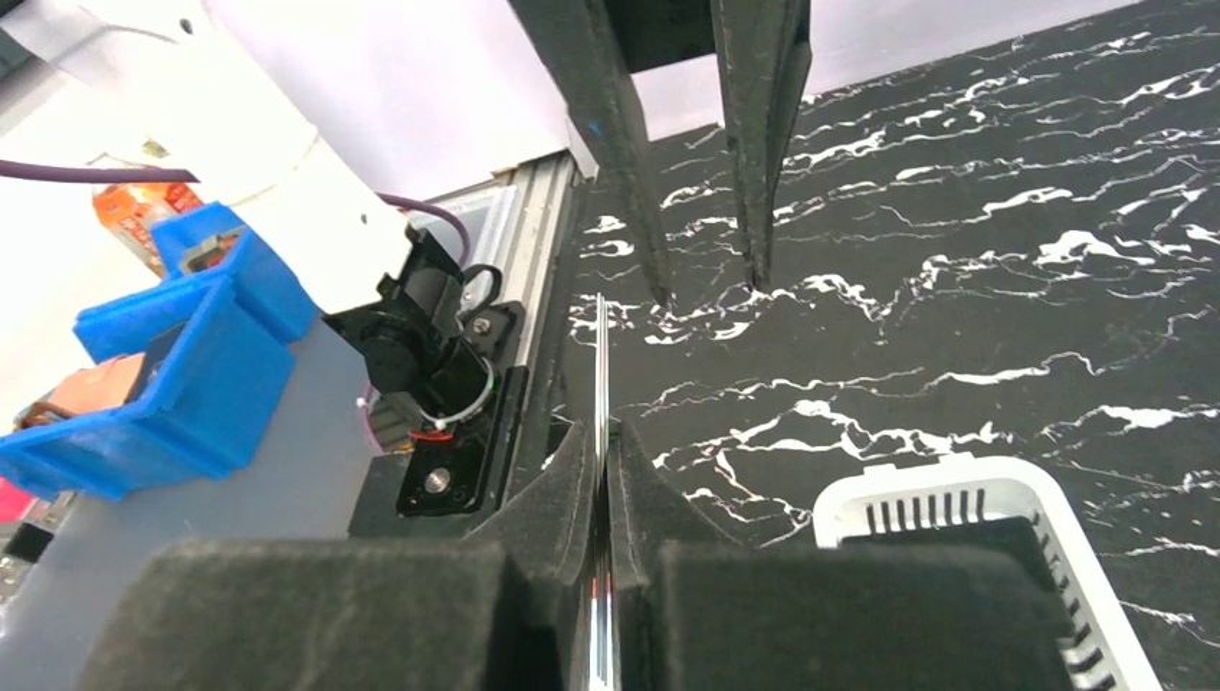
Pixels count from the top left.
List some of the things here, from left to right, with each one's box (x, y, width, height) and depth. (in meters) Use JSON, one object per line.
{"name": "blue plastic bin", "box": [0, 278, 295, 222], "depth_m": 0.531}
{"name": "white plastic basket", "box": [813, 453, 348, 238], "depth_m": 0.029}

